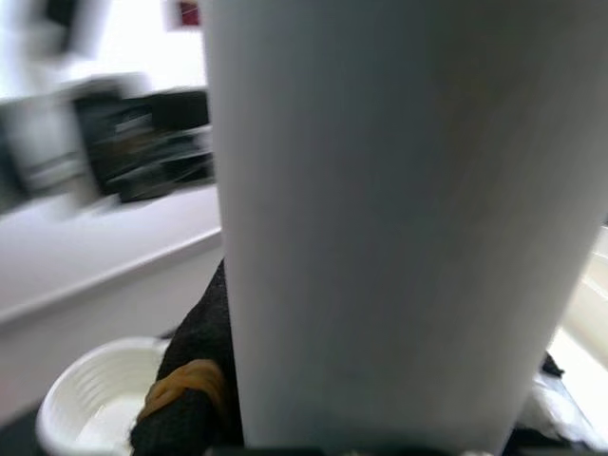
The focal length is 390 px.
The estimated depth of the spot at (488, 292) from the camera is 5.1 centimetres.
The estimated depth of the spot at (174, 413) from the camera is 7.0 centimetres.
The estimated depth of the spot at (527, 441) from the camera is 6.8 centimetres.
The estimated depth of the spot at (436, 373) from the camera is 5.7 centimetres.
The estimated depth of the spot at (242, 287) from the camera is 6.3 centimetres.
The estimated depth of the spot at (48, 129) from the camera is 17.1 centimetres.
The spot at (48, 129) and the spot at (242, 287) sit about 15.9 centimetres from each other.
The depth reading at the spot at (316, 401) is 6.4 centimetres.
